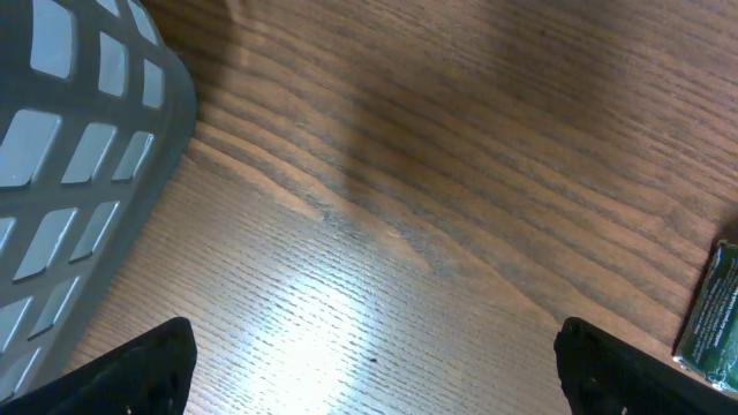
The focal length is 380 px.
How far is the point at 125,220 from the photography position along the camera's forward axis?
6.89 inches

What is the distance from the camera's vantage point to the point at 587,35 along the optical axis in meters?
0.178

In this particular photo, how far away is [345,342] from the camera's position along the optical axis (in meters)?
0.198

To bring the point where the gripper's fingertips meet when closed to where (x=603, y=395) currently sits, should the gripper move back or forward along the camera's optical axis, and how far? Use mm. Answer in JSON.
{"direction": "back", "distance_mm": 17}

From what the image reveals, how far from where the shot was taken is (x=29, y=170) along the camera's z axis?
0.100 meters

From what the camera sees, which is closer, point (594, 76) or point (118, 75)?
point (118, 75)

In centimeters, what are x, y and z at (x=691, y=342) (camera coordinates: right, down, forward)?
(15.1, 6.4, 17.6)

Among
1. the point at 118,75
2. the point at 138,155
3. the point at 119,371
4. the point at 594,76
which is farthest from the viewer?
the point at 594,76

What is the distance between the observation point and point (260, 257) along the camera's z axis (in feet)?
0.653

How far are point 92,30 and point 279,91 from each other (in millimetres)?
94

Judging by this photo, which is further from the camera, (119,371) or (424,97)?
(424,97)

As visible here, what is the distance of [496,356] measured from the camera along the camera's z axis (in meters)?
0.191

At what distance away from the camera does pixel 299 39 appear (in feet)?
0.625

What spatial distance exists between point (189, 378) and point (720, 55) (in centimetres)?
25.1

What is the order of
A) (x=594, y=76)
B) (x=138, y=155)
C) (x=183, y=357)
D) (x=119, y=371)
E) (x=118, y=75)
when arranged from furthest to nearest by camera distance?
1. (x=594, y=76)
2. (x=138, y=155)
3. (x=118, y=75)
4. (x=183, y=357)
5. (x=119, y=371)

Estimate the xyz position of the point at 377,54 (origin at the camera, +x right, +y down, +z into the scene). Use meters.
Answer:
(0.003, -0.077, 0.187)

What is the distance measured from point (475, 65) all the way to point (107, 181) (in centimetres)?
16.8

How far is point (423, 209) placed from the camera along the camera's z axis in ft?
0.622

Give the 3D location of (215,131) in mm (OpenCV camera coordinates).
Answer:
(-83, -41, 197)

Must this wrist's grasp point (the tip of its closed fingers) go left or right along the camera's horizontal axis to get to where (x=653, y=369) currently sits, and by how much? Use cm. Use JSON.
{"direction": "right", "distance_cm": 5.1}

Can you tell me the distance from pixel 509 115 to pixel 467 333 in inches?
4.39

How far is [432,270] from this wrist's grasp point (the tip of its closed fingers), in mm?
101

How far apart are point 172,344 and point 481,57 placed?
17.5cm

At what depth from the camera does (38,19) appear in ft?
0.291

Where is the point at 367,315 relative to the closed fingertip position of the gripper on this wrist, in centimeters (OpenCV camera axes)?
(-0.2, 2.2, 10.0)

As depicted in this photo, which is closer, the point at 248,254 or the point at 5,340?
the point at 5,340

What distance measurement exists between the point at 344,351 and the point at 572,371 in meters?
0.131
